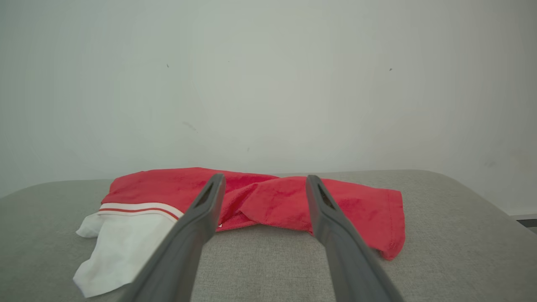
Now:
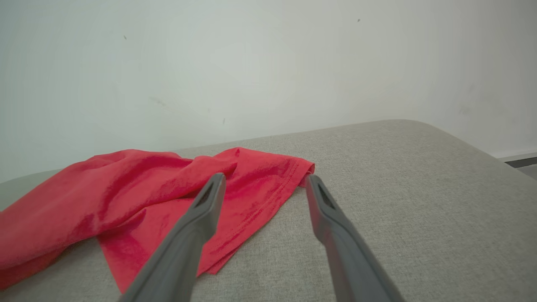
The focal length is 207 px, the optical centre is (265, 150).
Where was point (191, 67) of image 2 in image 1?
[224, 97]
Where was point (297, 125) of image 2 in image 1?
[319, 161]
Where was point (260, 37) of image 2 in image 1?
[293, 76]
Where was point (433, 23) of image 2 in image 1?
[465, 78]
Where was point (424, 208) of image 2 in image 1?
[455, 285]
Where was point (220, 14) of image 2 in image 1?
[258, 53]
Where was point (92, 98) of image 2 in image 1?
[128, 115]
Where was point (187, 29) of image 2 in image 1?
[225, 63]
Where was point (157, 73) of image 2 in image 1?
[191, 99]
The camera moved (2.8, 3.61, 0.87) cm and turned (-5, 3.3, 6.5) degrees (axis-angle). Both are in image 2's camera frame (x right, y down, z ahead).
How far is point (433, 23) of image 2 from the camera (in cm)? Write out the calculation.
In image 1: (465, 78)
Lens distortion: too large to triangulate
Depth ≈ 46.8 cm
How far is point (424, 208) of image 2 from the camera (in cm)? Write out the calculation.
In image 1: (455, 285)
Lens distortion: too large to triangulate
Depth ≈ 20.4 cm
